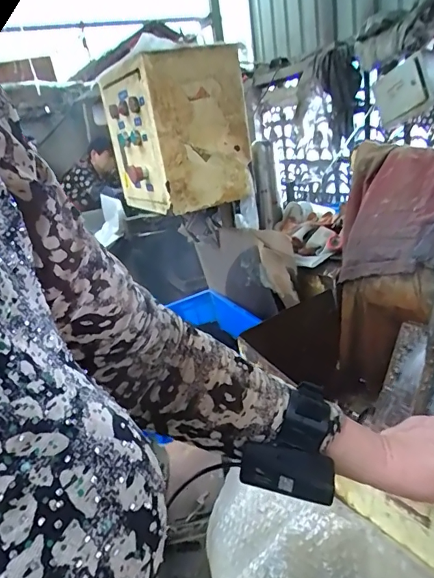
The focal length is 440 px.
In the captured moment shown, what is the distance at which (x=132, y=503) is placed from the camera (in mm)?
181

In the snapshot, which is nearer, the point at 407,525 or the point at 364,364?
the point at 407,525

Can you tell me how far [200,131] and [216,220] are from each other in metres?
0.25

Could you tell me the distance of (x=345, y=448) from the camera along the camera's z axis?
0.36m

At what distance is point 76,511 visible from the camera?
0.17 m

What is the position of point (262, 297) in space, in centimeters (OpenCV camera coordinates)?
(10.4, 1.8, 100.1)

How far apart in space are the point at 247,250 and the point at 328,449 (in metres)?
0.69

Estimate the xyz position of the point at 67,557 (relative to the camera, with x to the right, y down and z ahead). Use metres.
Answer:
(-0.052, 0.094, 0.155)

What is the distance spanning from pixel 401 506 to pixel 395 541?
54 mm

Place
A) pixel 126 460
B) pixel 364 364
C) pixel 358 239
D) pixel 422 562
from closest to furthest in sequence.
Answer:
pixel 126 460 → pixel 422 562 → pixel 358 239 → pixel 364 364

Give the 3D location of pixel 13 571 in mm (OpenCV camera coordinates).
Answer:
(-66, 92, 143)

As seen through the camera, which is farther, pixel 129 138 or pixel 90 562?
pixel 129 138

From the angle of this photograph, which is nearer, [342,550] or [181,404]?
[181,404]

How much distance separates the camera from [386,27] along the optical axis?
243.4 centimetres

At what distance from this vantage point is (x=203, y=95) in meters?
0.83

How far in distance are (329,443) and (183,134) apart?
0.64 metres

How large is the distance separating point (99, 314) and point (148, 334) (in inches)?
1.89

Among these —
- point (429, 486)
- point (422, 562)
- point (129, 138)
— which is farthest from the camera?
point (129, 138)

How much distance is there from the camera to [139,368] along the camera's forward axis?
1.080 feet

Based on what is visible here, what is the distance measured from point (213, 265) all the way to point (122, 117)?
1.348 feet

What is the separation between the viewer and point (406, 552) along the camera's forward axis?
0.45 m

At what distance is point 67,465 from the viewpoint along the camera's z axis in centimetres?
17.1

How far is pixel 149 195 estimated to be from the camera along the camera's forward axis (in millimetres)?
949
